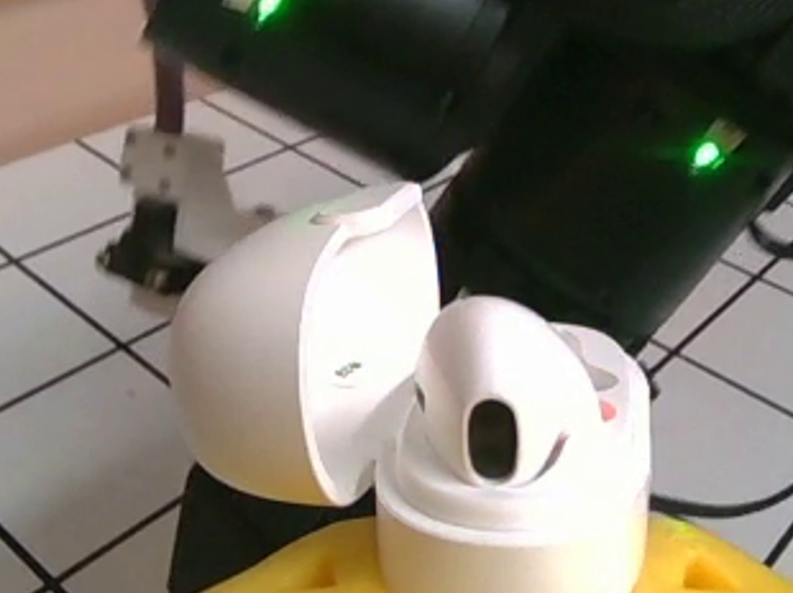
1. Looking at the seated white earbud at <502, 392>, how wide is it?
0.013 m
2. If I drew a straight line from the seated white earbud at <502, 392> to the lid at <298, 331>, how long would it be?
0.015 m
